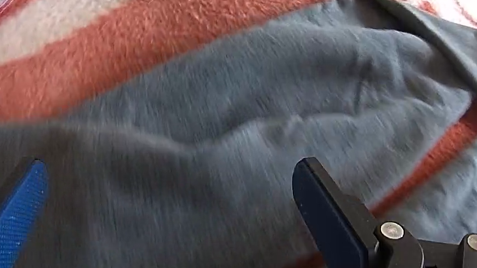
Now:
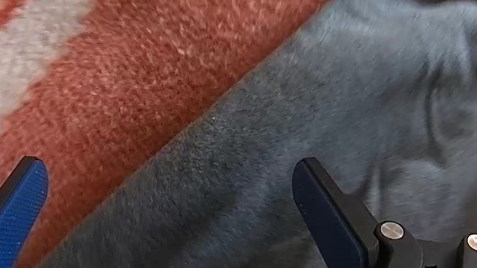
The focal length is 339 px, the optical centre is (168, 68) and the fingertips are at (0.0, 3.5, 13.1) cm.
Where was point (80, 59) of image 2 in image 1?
[133, 10]
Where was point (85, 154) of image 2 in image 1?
[121, 61]
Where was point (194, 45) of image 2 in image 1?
[206, 17]
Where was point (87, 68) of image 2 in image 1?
[137, 15]
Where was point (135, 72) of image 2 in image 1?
[165, 24]
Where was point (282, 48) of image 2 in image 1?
[256, 25]
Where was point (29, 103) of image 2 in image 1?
[94, 26]
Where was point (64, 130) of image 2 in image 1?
[112, 45]
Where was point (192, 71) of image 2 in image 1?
[200, 31]
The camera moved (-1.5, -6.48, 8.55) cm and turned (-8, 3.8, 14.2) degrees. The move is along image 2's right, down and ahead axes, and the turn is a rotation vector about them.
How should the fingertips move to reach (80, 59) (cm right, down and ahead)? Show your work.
Same point in image 1: (133, 10)
Lens distortion: small
Corrected for the turn = (133, 10) rotated by (8, -3.8, -14.2) degrees = (89, -27)
Parallax in y = -27 - 59 = -86 px
Pixels from centre = -27 - 68 = -95 px
Depth = (focal length × move down - pixels from centre × move ahead) / parallax = (339 × (-6.48) - (-95) × 8.55) / (-86) = (-2196.72 - (-812.25)) / (-86) = -1384.47 / (-86) = 16.1 cm
Right of the camera = (x - centre x) × depth / focal length = (80 - 168) × 16.1 / 339 = -4.2 cm
Down from the camera = (y - centre y) × depth / focal length = (59 - 68) × 16.1 / 339 = -0.4 cm
Offset = (right, down, depth) - fingertips = (-4.2, -0.4, 16.1) - (0.0, 3.5, 13.1) = (-4.2, -3.9, 3.0) cm
Would the fingertips close on that exact spot? no
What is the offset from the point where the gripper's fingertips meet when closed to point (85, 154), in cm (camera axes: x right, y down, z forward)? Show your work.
Same point in image 1: (121, 61)
Lens distortion: small
Corrected for the turn = (121, 61) rotated by (8, -3.8, -14.2) degrees = (91, 28)
Parallax in y = 28 - 154 = -126 px
Pixels from centre = 28 - 68 = -40 px
Depth = (focal length × move down - pixels from centre × move ahead) / parallax = (339 × (-6.48) - (-40) × 8.55) / (-126) = (-2196.72 - (-342)) / (-126) = -1854.72 / (-126) = 14.7 cm
Right of the camera ≈ -3.8 cm
Down from the camera ≈ 4.0 cm
Offset = (right, down, depth) - fingertips = (-3.8, 4.0, 14.7) - (0.0, 3.5, 13.1) = (-3.8, 0.5, 1.6) cm
Would the fingertips close on that exact spot? no
